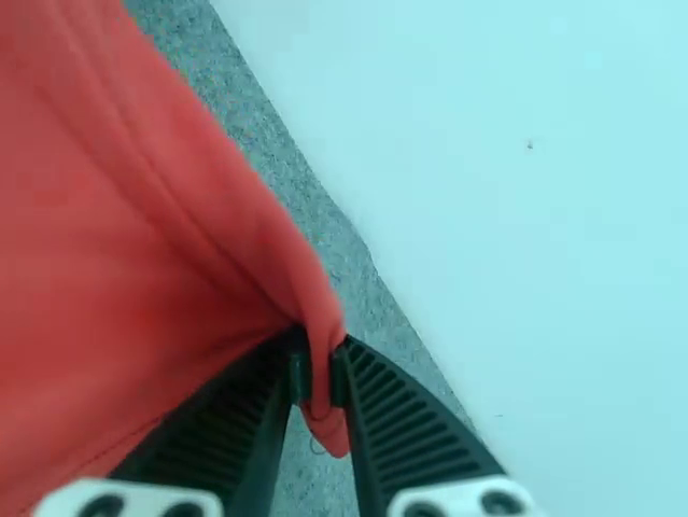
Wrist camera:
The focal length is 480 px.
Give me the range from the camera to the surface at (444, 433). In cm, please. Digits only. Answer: 9.0
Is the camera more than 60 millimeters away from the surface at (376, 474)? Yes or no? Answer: Yes.
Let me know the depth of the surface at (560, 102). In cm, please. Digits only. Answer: 25.5
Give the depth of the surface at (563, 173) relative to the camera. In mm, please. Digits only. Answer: 275
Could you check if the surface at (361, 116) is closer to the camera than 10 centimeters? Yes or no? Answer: No.
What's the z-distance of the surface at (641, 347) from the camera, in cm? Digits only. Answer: 31.5
